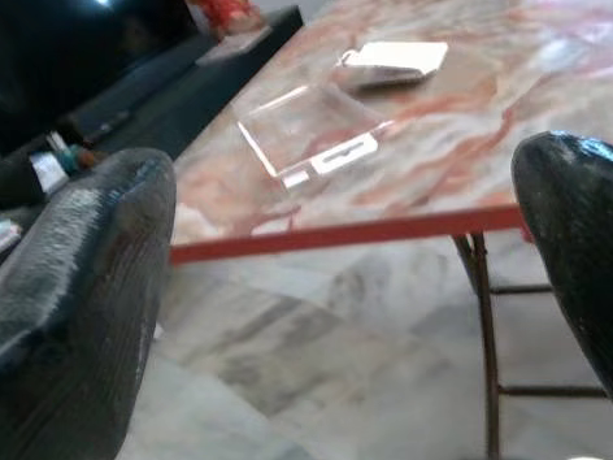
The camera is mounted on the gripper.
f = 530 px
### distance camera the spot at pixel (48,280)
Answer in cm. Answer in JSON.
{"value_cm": 5.8}

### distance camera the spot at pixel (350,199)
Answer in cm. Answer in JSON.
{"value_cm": 36.5}

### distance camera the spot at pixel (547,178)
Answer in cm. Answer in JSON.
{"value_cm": 8.7}

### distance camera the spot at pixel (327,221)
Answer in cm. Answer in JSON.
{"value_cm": 35.2}

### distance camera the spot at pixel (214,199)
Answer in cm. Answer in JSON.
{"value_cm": 43.9}

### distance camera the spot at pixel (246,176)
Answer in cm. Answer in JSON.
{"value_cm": 45.7}

